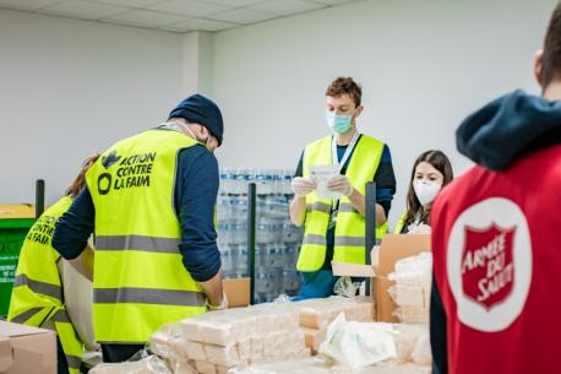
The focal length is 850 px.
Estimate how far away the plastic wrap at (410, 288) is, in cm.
262.1
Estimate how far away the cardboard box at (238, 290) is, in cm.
338.9
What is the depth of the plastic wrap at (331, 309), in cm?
286.7
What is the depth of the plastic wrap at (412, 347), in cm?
239.1
